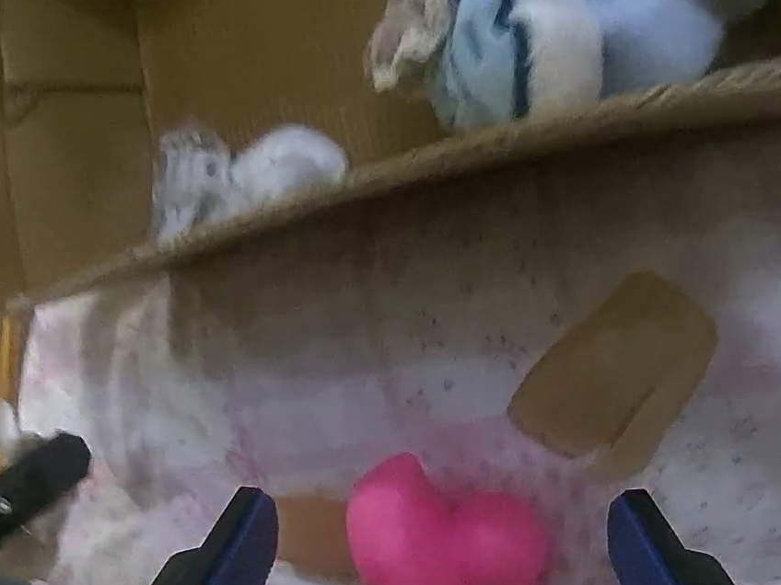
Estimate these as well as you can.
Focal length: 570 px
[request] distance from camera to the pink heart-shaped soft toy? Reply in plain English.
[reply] 12.5 cm, roughly.
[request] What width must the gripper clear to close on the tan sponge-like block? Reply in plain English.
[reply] 3.4 cm, roughly.
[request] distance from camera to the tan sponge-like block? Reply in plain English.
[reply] Maybe 12.9 cm.
